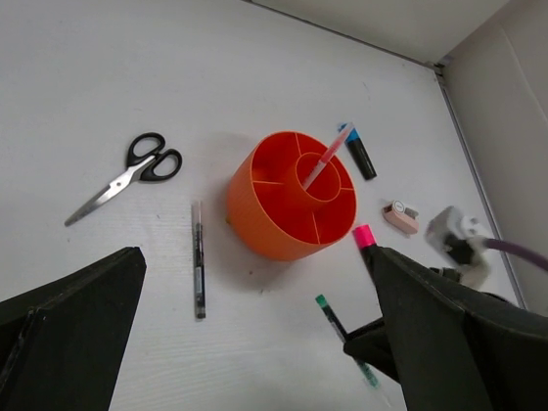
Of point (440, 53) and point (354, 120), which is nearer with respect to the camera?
point (354, 120)

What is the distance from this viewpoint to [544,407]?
0.196ft

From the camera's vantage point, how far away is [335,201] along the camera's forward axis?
48.8 centimetres

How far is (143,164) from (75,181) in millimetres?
77

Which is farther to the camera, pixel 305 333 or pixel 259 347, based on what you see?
pixel 305 333

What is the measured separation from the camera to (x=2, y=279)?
13.76 inches

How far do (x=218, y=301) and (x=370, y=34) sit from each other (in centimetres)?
68.0

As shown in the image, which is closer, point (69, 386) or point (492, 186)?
point (69, 386)

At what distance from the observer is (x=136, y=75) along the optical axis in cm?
50.9

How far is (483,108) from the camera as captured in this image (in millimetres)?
896

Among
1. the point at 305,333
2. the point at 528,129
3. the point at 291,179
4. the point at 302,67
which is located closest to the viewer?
the point at 291,179

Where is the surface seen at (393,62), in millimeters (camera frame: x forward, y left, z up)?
(857, -267, 319)

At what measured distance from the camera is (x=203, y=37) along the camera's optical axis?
597 millimetres

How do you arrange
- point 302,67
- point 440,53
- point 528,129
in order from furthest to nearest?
point 440,53 > point 528,129 > point 302,67

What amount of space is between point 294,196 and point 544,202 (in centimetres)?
63.3

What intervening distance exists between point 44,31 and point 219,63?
23.4 centimetres

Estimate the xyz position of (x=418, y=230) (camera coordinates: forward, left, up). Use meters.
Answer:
(0.631, -0.238, -0.041)

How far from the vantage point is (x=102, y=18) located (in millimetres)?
518

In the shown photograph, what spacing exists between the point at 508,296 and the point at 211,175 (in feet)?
2.03

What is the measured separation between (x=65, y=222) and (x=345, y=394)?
1.268ft

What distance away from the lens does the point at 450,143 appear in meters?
0.84

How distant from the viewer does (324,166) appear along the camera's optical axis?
0.45m

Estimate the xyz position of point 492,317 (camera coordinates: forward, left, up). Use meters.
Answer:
(0.077, -0.045, -0.023)
